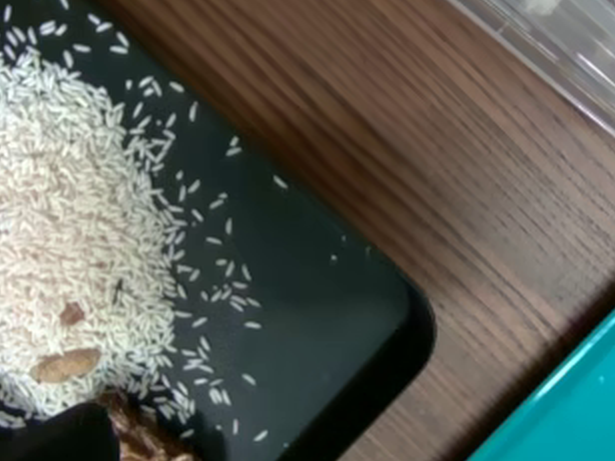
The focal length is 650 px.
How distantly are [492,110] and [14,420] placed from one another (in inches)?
9.83

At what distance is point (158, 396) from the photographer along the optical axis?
303mm

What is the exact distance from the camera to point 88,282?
0.299 metres

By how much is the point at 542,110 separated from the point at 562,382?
0.119 metres

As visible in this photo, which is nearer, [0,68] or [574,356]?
[574,356]

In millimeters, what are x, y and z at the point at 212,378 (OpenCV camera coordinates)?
(-40, 65, 299)

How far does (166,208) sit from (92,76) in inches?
2.44

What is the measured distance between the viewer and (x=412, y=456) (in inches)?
11.56

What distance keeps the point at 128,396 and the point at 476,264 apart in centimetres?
16.3

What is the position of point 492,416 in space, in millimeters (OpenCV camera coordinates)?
(83, 84, 285)

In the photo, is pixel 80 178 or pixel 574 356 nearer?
pixel 574 356

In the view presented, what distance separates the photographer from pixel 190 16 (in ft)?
0.928

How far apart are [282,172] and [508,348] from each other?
12.5 centimetres

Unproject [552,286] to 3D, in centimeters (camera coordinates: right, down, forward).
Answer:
(10.7, 2.5, 27.3)

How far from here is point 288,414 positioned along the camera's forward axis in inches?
11.74

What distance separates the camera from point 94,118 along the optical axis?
11.42 inches

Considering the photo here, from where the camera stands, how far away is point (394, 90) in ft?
0.896

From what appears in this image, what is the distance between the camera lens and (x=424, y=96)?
271mm

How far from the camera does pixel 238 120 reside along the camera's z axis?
0.937 feet

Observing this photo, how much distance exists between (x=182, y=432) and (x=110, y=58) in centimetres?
16.4

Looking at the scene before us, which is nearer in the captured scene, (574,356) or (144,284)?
(574,356)
